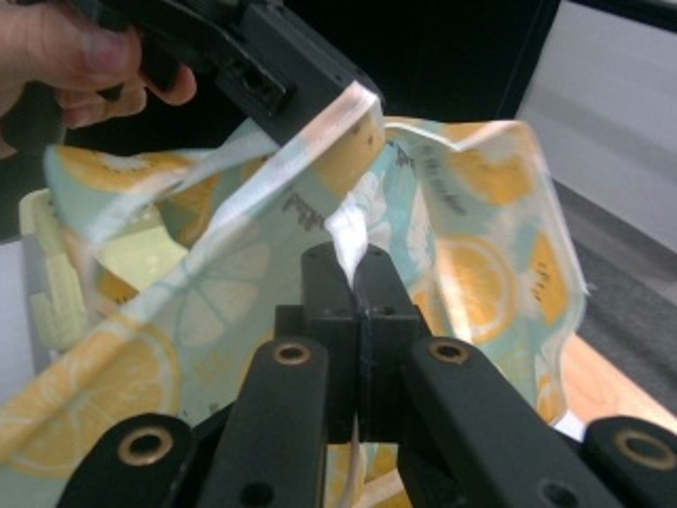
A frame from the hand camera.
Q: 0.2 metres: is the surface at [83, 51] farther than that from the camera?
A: No.
